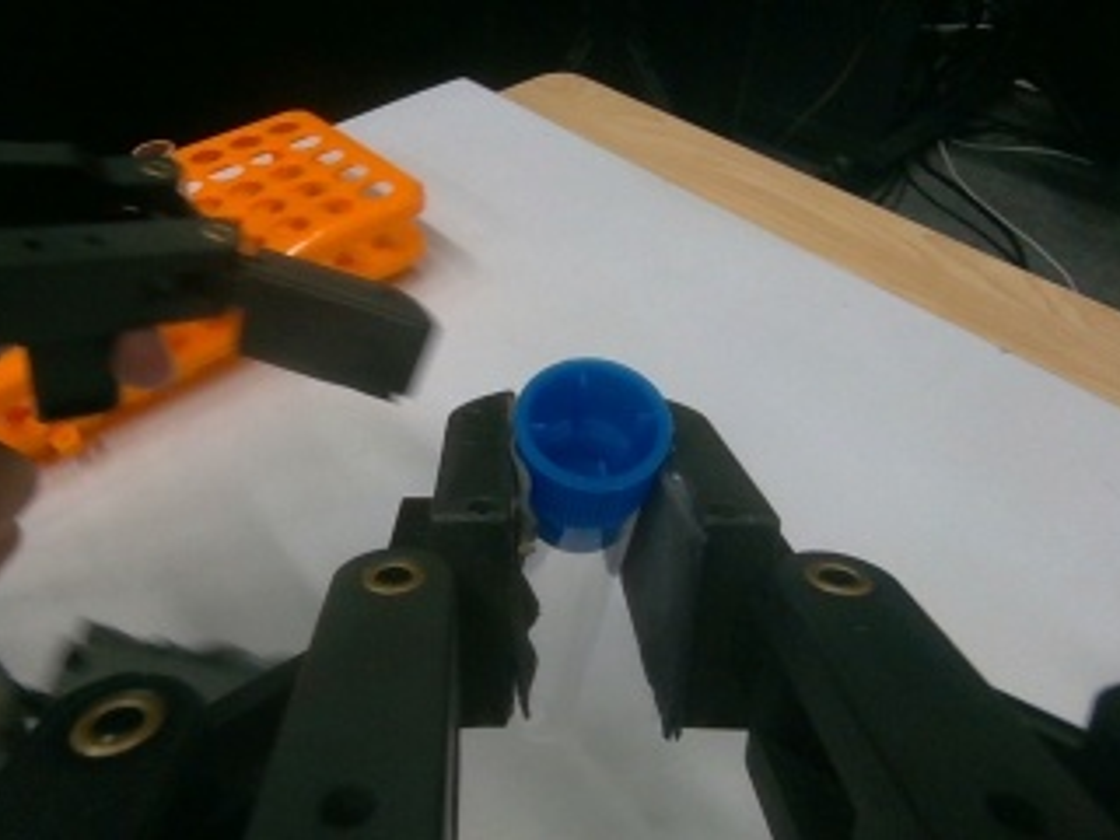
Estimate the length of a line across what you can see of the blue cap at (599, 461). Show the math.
True span ≈ 2.2 cm
Opposite edges: (574, 358), (619, 538)
Apparent span = √((619 − 574)² + (538 − 358)²) = 186 px
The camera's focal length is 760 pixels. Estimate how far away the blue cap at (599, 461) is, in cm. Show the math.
Distance = focal length × true span / apparent span = 760 × 2.2 / 186 = 9.0 cm
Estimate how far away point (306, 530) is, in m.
0.285
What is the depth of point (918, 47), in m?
1.402
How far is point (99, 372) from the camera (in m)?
0.146
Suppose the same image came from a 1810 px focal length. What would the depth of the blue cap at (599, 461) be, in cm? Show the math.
Distance = focal length × true span / apparent span = 1810 × 2.2 / 186 = 21.4 cm
